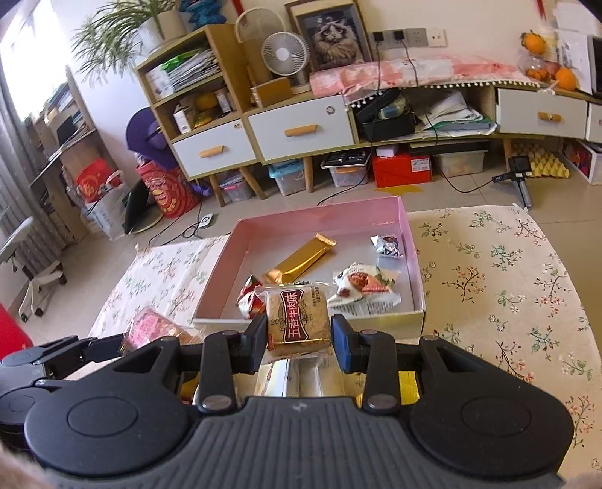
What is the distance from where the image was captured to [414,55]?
0.84m

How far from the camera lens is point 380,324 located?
246mm

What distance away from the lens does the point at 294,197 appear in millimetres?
1182

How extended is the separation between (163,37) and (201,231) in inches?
34.98

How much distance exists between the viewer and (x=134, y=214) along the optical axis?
143.5 centimetres

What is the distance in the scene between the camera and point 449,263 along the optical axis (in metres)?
0.31

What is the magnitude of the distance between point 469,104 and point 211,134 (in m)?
1.03

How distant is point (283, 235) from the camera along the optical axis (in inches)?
17.27

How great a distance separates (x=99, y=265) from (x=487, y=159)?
2097mm

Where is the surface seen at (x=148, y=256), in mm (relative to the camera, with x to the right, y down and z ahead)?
(-324, 2, 544)

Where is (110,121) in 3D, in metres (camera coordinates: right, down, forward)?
(-1.168, -0.836, 1.298)

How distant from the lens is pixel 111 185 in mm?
1346

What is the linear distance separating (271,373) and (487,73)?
3.541ft

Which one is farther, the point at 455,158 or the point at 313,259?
the point at 455,158

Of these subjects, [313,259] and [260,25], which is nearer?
[313,259]

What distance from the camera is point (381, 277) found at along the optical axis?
26.3cm

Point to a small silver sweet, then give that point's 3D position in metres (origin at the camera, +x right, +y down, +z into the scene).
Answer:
[388, 246], at (0.109, -0.011, 0.331)

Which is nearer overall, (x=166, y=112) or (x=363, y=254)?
(x=363, y=254)

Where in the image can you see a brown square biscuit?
[297,320]

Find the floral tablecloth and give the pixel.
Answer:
[497, 271]
